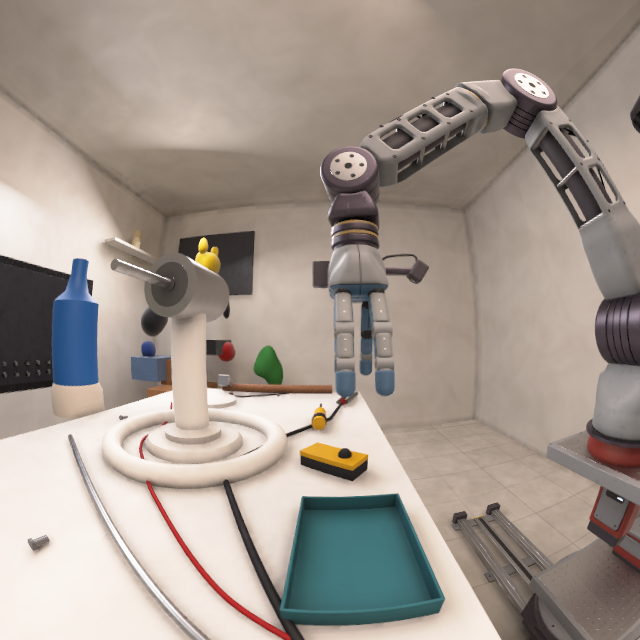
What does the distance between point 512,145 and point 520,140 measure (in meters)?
0.099

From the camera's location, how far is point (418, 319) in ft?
9.474

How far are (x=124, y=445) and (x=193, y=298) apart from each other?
1.371ft

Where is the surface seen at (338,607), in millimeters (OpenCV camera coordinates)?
(18, 280, 161)

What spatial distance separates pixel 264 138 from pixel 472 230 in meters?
2.520

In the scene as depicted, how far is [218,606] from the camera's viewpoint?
15.0 cm

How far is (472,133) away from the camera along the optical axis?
317 mm

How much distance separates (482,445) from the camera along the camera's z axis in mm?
2008

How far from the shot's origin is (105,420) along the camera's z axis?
64.7cm

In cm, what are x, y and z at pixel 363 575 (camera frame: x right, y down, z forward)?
(4.8, 28.3, 20.7)

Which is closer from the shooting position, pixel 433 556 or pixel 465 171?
pixel 433 556

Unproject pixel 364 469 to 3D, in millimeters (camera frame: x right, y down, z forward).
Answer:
(89, 298, 486)

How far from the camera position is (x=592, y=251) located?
0.267 meters

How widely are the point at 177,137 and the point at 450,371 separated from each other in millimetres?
3537

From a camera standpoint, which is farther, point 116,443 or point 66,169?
point 66,169

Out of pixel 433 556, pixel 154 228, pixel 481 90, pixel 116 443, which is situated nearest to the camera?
pixel 433 556

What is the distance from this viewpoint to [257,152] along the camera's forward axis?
202.6 centimetres

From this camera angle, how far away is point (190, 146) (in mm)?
1807

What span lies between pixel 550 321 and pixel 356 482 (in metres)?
2.119

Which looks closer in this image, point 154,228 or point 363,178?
point 363,178

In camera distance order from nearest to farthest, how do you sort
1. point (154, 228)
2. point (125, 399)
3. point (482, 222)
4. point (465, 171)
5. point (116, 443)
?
point (116, 443)
point (465, 171)
point (125, 399)
point (482, 222)
point (154, 228)

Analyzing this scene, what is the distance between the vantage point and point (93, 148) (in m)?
1.450

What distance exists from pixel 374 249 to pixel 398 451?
91.01 inches
